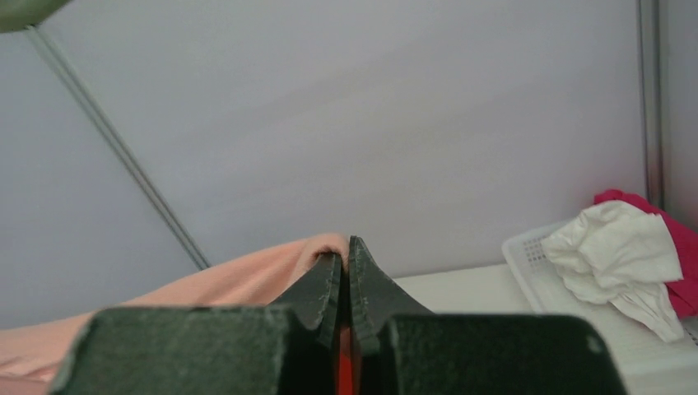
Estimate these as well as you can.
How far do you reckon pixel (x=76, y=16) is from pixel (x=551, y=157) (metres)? ~1.089 metres
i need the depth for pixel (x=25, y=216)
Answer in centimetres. That's 82.9 centimetres.
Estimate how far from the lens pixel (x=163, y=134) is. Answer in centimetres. It's roughly 91.8 centimetres from the lens.
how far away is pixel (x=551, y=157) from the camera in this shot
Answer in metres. About 0.717 metres from the camera.
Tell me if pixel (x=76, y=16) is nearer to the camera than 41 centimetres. No.
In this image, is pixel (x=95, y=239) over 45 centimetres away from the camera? Yes.
